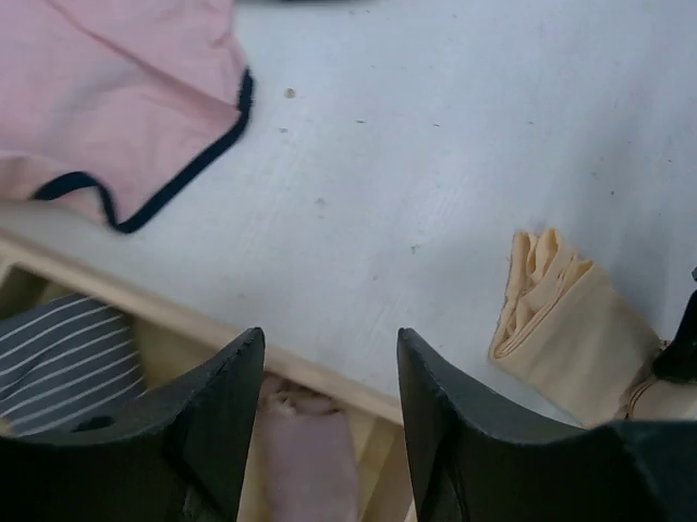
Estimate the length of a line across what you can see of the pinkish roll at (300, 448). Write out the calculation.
Physical size ≈ 5.0 cm
Endpoints: (258, 455), (352, 441)
Apparent size = √((352 - 258)² + (455 - 441)²) = 95 px
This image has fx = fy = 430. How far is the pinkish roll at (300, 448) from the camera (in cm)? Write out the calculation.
Depth = focal length · physical size / apparent size = 430 · 5.0 / 95 = 22.6 cm
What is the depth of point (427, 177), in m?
0.282
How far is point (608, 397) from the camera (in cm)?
31.0
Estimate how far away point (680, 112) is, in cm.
34.4
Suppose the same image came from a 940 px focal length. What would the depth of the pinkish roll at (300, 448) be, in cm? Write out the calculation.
Depth = focal length · physical size / apparent size = 940 · 5.0 / 95 = 49.5 cm
